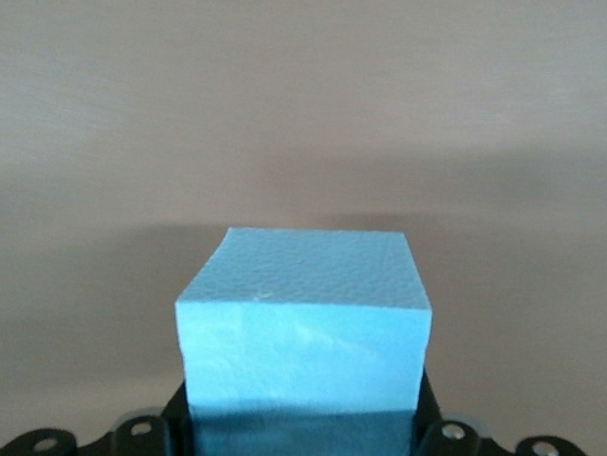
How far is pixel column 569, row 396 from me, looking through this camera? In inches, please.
Maybe 11.4 inches.
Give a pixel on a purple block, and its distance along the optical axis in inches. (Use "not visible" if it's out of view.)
not visible
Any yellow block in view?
No
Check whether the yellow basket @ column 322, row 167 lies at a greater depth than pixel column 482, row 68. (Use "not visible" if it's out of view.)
not visible
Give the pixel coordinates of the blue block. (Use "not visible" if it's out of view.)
column 299, row 329
